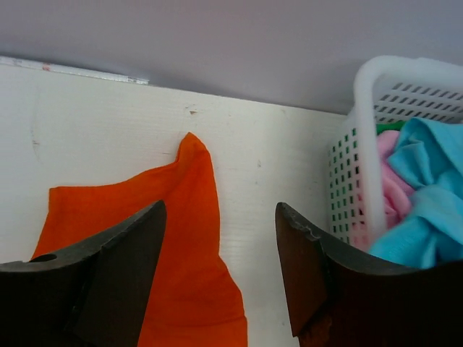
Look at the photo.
Input: Measure the sideways offset of the orange cloth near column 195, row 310 from the jaws.
Output: 2.3 cm to the left to line up with the orange cloth.
Input: Can you tell how far the orange cloth is from the camera?
Output: Roughly 22.8 cm from the viewpoint.
Input: lateral offset of the basket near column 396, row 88 from the gripper fingers?
Output: Roughly 14.1 cm to the right.
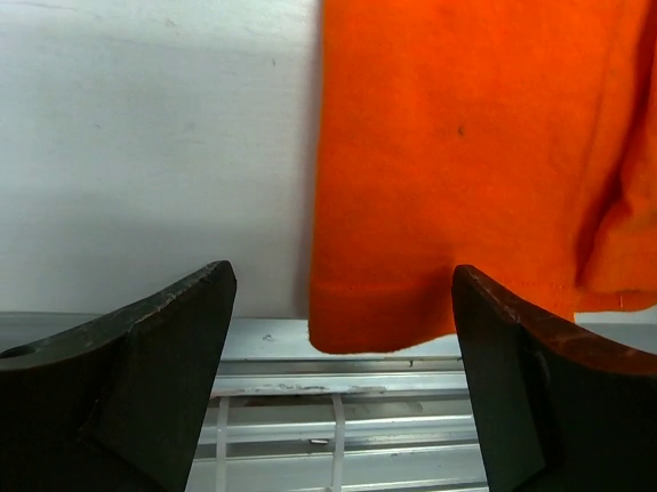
Input: Measure the sideways offset of the orange cloth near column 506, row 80 from the jaws.
Output: 5.2 cm to the right to line up with the orange cloth.
Input: Can you tell how far the orange cloth is from the camera?
Output: Roughly 14.0 cm from the viewpoint.
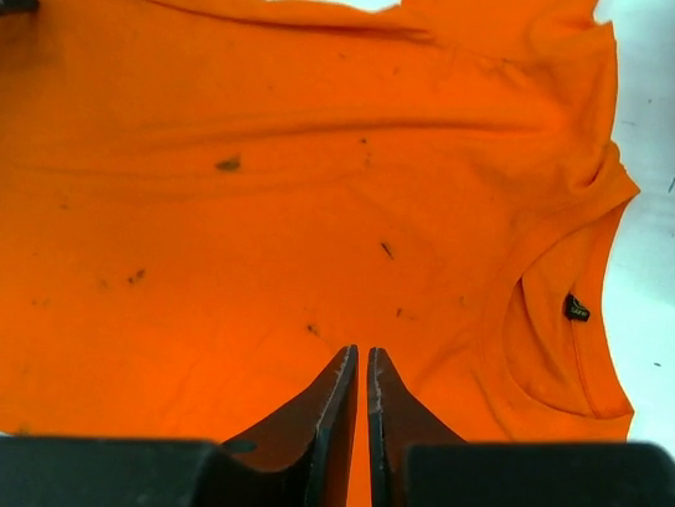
Input: Measure the sideways offset of the small black label from the jaws.
Output: 13.6 cm to the right to line up with the small black label.
Input: Can you tell how far the orange cloth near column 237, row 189 is from the camera?
Output: Roughly 38.0 cm from the viewpoint.
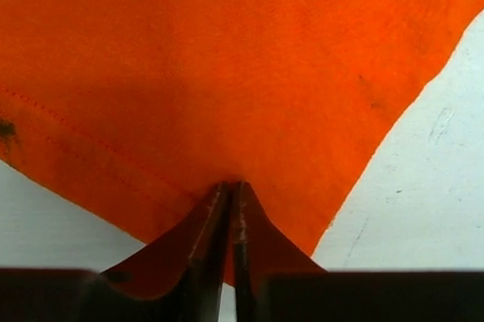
Input: Measure the sideways offset of the cloth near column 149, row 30 from the jaws.
Output: 2.0 cm to the left to line up with the cloth.
Input: Can you tell how far the cloth is from the camera?
Output: Roughly 11.9 cm from the viewpoint.
